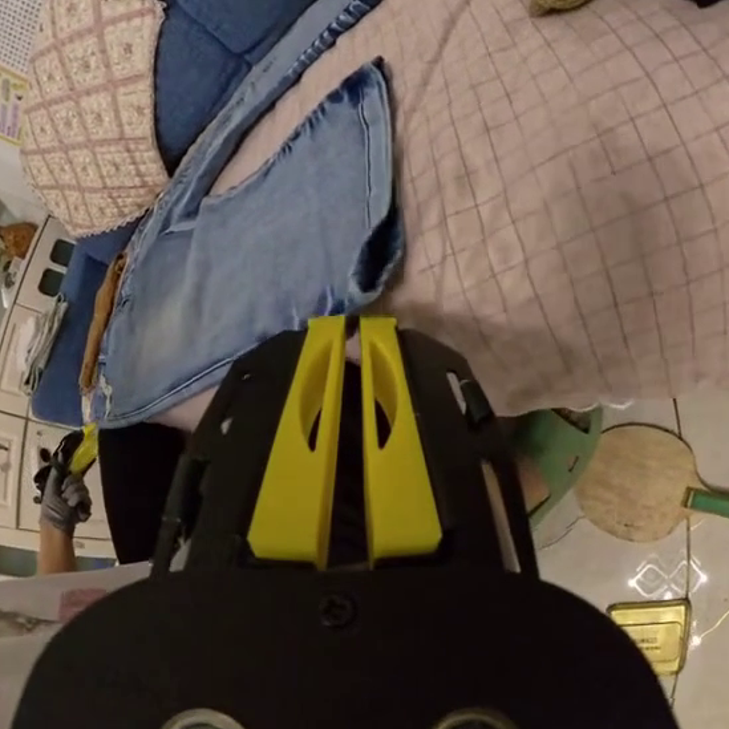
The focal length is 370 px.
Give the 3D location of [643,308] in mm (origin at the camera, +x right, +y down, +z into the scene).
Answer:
(120, -21, 132)

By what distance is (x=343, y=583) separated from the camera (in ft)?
0.170

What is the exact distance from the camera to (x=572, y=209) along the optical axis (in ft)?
0.426

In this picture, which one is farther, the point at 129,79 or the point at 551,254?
the point at 129,79

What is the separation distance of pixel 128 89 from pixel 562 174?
2.769 feet

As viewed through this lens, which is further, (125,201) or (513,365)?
(125,201)

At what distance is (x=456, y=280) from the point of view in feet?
0.552

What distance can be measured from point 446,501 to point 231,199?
37.7 centimetres

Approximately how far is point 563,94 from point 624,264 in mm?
83

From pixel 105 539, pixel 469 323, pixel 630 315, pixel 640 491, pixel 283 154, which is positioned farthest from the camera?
pixel 105 539

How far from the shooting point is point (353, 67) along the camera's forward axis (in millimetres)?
255

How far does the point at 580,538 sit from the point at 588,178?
611mm

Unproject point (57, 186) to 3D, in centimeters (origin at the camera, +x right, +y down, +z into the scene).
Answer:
(-94.3, -51.4, 81.6)

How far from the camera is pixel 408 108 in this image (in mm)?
193

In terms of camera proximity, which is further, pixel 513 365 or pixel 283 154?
pixel 283 154

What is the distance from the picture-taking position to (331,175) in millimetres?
227

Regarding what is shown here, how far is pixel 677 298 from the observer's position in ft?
0.398

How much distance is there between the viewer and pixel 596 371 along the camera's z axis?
164 mm

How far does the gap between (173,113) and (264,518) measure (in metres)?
0.832

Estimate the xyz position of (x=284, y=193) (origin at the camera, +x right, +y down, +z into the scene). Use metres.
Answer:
(-0.064, -0.135, 0.270)

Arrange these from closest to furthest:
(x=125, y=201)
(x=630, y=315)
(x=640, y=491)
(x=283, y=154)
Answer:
(x=630, y=315)
(x=283, y=154)
(x=640, y=491)
(x=125, y=201)

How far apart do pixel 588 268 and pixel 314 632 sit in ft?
0.507

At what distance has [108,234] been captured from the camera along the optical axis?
935 millimetres
